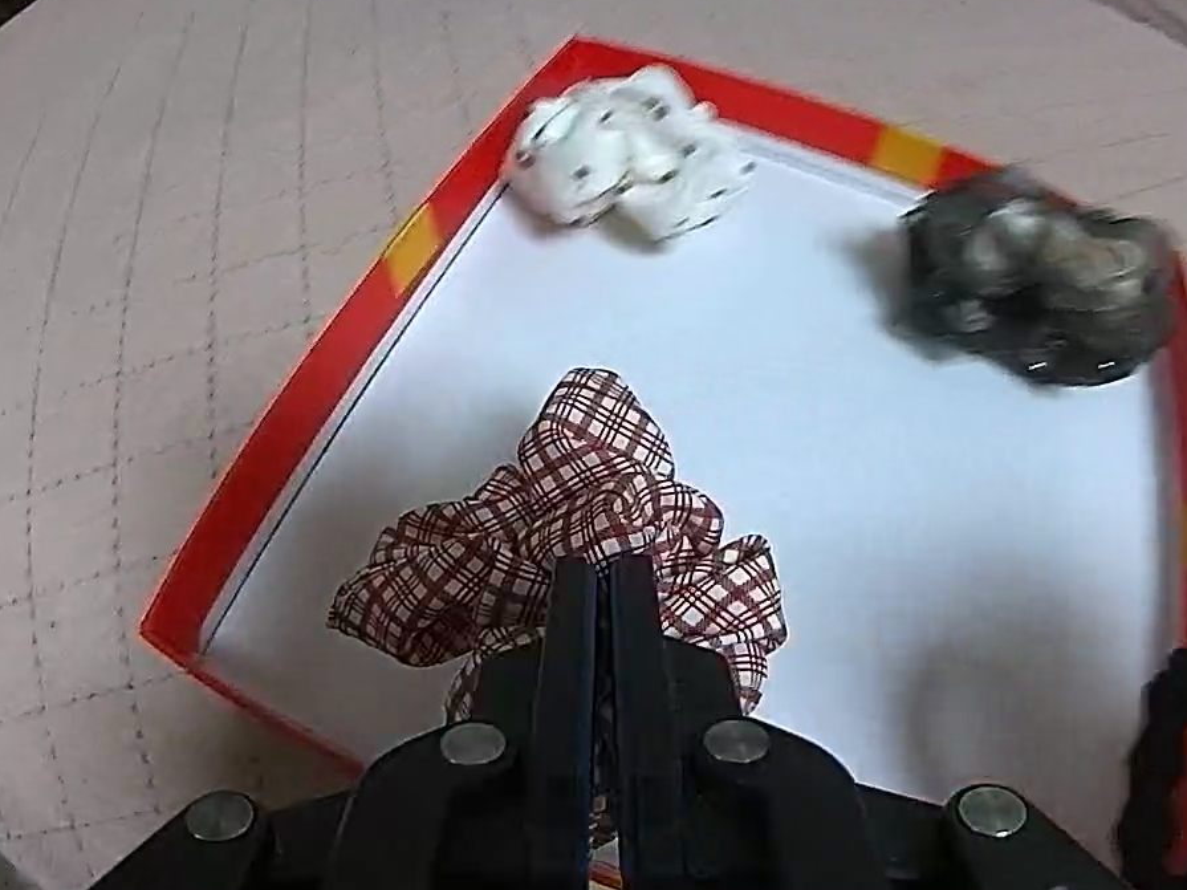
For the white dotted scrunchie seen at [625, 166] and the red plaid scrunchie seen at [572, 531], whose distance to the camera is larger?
The white dotted scrunchie sits farther back.

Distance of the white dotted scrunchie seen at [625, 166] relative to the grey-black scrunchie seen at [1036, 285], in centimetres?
Close to 12.6 centimetres.

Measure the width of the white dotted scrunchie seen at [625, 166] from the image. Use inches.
roughly 2.4 inches

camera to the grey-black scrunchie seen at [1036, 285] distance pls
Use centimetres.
Roughly 21.1 centimetres from the viewpoint.

